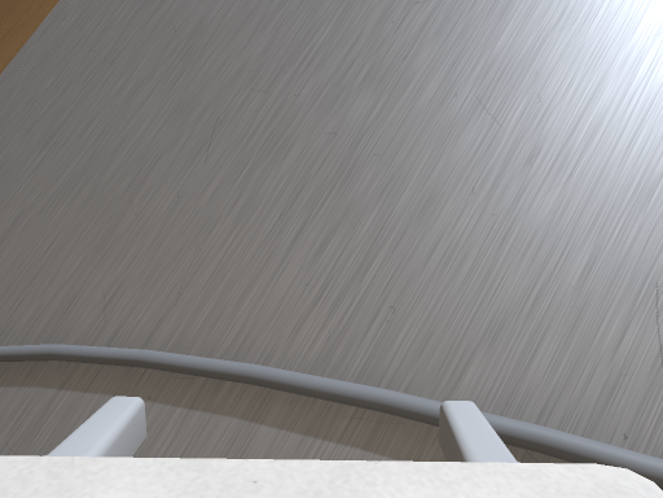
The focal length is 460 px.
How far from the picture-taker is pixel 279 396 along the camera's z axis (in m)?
0.145

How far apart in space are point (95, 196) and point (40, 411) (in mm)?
93

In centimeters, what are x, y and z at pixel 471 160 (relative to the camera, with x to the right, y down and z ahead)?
(4.6, -2.9, 15.2)

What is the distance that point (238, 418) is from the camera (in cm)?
14.6

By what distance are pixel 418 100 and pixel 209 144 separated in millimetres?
90

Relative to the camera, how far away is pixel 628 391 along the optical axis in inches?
4.47

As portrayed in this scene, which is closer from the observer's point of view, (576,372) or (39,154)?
(576,372)

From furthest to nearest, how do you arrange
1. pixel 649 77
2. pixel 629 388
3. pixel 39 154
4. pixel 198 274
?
pixel 39 154
pixel 198 274
pixel 649 77
pixel 629 388

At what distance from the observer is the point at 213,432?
148mm

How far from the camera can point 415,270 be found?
5.69 inches

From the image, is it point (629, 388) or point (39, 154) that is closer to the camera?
point (629, 388)

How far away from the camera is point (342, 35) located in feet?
0.640

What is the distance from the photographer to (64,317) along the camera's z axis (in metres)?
0.190

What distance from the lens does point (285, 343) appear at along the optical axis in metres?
0.151

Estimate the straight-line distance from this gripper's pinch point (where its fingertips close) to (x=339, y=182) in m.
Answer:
0.088

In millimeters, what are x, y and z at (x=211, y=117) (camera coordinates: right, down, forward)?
(-53, -58, 204)

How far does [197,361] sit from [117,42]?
0.645 feet

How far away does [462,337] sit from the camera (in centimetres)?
13.2

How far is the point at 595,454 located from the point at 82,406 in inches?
6.51

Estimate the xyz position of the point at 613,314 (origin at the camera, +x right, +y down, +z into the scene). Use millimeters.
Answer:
(74, 17, 121)

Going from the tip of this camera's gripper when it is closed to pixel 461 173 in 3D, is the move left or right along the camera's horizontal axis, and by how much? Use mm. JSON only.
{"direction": "right", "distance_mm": 52}

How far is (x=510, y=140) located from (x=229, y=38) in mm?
144

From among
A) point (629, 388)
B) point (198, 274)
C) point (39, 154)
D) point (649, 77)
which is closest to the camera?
point (629, 388)

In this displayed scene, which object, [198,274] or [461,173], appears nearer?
[461,173]

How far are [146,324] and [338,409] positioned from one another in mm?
83

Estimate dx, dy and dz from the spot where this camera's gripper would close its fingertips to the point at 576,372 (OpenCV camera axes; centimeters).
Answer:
(7.3, -0.9, 0.9)
